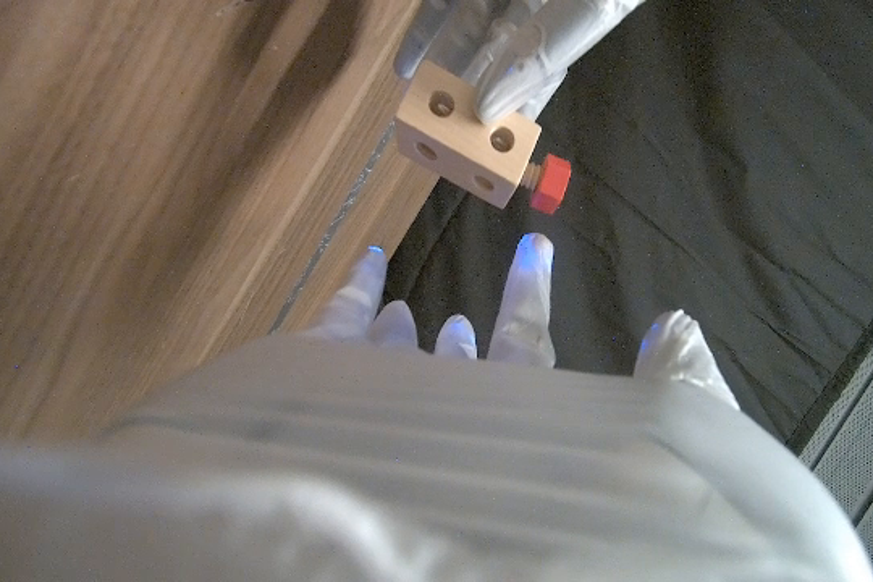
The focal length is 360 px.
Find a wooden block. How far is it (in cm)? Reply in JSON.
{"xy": [469, 133], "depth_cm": 15.6}
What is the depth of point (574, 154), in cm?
63.4
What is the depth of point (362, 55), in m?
0.27
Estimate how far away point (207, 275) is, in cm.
24.9
